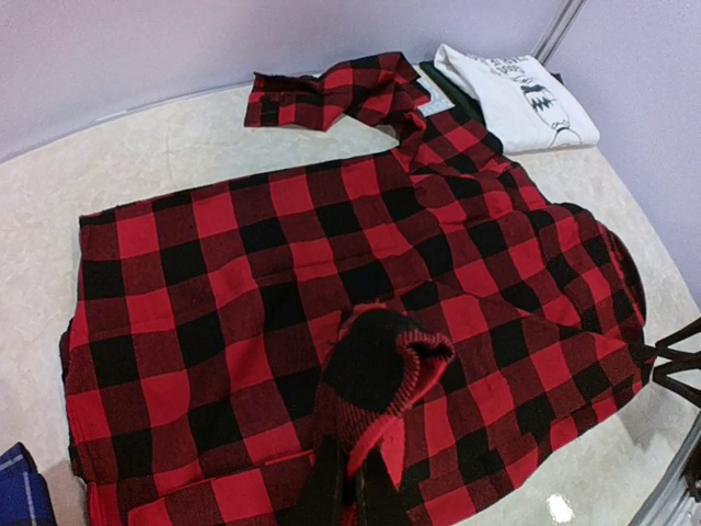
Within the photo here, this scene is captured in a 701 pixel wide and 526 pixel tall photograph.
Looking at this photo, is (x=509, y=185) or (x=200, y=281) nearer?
(x=200, y=281)

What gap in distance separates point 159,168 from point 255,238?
0.14 meters

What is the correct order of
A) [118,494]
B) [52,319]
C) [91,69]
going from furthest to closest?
[91,69] > [52,319] > [118,494]

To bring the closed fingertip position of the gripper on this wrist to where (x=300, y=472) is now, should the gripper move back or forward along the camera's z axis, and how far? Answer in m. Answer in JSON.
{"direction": "back", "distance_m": 0.021}

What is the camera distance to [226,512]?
0.22 metres

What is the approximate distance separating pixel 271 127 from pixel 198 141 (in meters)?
0.09

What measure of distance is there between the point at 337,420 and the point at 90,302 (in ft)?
0.91

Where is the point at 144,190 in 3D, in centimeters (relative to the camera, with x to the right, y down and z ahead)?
(-21.2, -7.0, 34.5)

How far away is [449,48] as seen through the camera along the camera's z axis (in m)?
0.51

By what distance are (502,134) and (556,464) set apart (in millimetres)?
414

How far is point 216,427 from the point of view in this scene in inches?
9.95

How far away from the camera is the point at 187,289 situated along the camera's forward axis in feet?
1.00

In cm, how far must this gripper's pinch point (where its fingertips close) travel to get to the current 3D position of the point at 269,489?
20.1

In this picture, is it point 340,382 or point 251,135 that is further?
point 251,135

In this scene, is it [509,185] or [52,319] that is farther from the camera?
[509,185]

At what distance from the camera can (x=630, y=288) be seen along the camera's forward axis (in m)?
0.40

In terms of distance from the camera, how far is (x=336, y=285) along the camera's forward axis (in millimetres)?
335

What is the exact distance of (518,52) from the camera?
2.048 ft

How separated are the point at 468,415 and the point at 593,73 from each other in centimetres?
68.7

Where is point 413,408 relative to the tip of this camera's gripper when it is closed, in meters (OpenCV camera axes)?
(0.053, 0.070, 0.191)

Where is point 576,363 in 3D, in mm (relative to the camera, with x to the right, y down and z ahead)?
(228, 105, 314)

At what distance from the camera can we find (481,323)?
0.32 metres

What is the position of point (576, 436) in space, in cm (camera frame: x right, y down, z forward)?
(23.4, 18.3, 30.2)

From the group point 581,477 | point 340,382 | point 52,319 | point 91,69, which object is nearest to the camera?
point 340,382

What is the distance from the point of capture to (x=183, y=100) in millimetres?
413

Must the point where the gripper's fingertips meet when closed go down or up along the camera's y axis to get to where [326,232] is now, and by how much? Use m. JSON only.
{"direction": "up", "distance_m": 0.076}

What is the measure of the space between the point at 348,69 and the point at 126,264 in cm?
35.8
